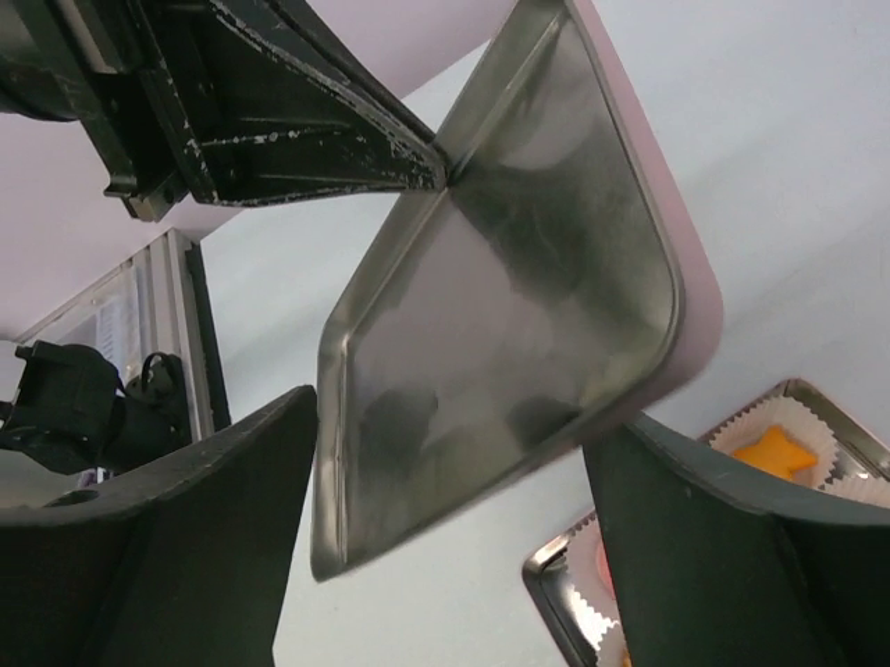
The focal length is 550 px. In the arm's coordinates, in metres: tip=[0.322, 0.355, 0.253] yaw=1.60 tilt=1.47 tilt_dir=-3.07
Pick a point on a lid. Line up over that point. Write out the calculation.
Lid: pixel (487, 292)
Where the gripper would land: (453, 406)
Gap right in the image ≈ 0.016 m
Gap up in the image ≈ 0.027 m
Image right, in the arm's axes = (cos(yaw), sin(yaw)) = (cos(1.60), sin(1.60)) = (-0.029, 1.000)
Image up, in the arm's axes = (-sin(yaw), cos(yaw)) = (-1.000, -0.029)
Move = gap right × image right + gap up × image up = 0.016 × (-0.029, 1.000) + 0.027 × (-1.000, -0.029) = (-0.027, 0.015) m
Target = tip + move = (0.322, 0.355) + (-0.027, 0.015) = (0.295, 0.370) m
Distance to move = √((-0.027)² + 0.015²) = 0.031 m
Lined up already (within 0.02 m)? 0.031 ≥ 0.02, so no
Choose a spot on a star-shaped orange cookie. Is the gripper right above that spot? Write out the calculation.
Star-shaped orange cookie: pixel (776, 452)
Where the gripper would land: (453, 406)
Gap right in the image ≈ 0.112 m
Gap up in the image ≈ 0.042 m (as if seen from straight overhead; perspective puts the point's pixel below the landing spot)
Image right, in the arm's axes = (cos(yaw), sin(yaw)) = (cos(1.60), sin(1.60)) = (-0.029, 1.000)
Image up, in the arm's axes = (-sin(yaw), cos(yaw)) = (-1.000, -0.029)
Move = gap right × image right + gap up × image up = 0.112 × (-0.029, 1.000) + 0.042 × (-1.000, -0.029) = (-0.045, 0.111) m
Target = tip + move = (0.322, 0.355) + (-0.045, 0.111) = (0.277, 0.466) m
Distance to move = √((-0.045)² + 0.111²) = 0.120 m
Lined up (within 0.02 m)? 0.120 ≥ 0.02, so no
